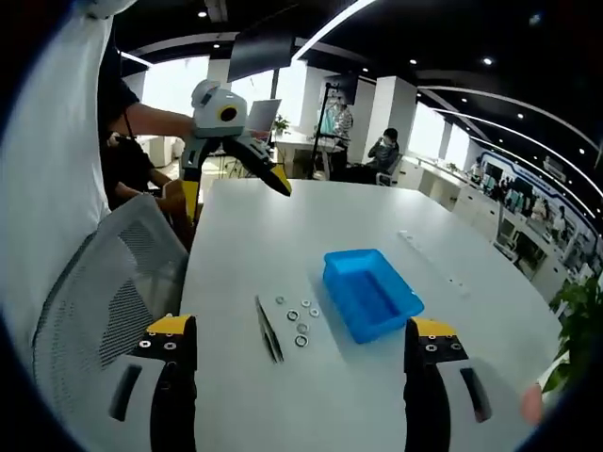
distance from camera to the spot at pixel [210, 340]? Tell me briefly.
About 224 mm from the camera.
What's the distance to the spot at pixel [259, 110] from the camera position? Tell me briefly.
I'd say 883 mm.
How much deeper does the spot at pixel [425, 134] sit in the image than the spot at pixel [425, 169]? Tell me briefly.
Depth difference is 1388 mm.
